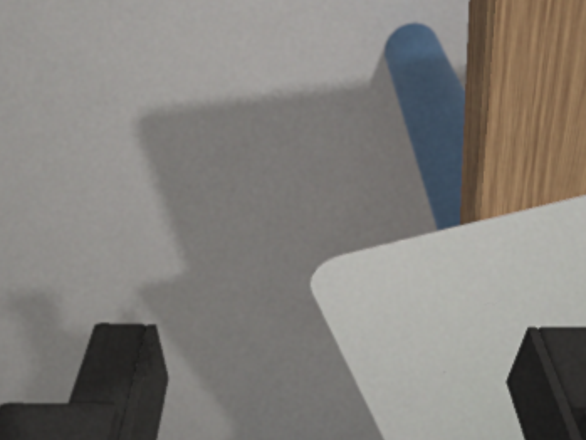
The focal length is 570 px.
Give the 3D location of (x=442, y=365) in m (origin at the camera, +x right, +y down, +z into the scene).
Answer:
(0.081, 0.078, 0.319)

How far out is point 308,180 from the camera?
112.3 cm

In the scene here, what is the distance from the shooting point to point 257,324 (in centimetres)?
140.9

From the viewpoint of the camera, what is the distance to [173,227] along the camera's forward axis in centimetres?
120.3

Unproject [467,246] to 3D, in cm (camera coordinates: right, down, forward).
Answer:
(7.8, 1.1, 26.1)

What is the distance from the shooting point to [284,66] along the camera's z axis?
3.161 feet

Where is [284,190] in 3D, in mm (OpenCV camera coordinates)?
(-17, -59, 1139)

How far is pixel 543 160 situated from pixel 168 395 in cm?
152.8

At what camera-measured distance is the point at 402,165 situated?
1100 mm

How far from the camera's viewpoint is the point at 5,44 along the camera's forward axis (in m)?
0.94

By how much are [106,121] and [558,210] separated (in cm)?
92.6

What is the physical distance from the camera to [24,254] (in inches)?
49.39

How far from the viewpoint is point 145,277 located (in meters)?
1.30

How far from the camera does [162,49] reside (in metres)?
0.94
